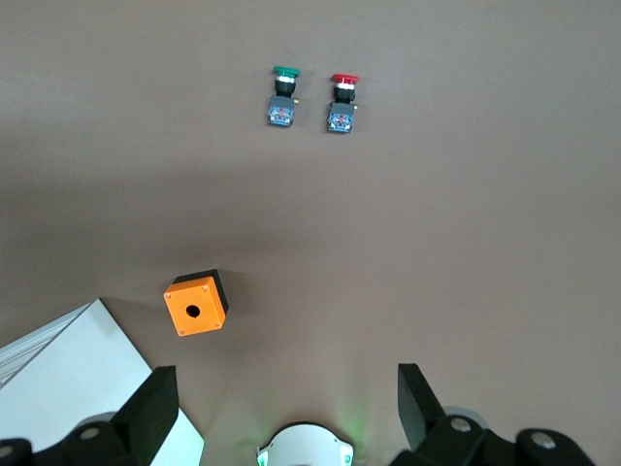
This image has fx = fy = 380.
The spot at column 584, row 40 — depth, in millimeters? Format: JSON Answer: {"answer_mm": 532}
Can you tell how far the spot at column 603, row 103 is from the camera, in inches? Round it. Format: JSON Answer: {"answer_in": 22}
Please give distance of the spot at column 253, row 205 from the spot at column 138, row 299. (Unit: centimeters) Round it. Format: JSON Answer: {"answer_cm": 26}
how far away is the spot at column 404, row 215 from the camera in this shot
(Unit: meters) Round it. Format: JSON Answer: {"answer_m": 0.61}
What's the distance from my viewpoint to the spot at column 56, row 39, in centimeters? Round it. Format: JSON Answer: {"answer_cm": 52}
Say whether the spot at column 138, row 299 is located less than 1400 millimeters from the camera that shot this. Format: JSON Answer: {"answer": true}
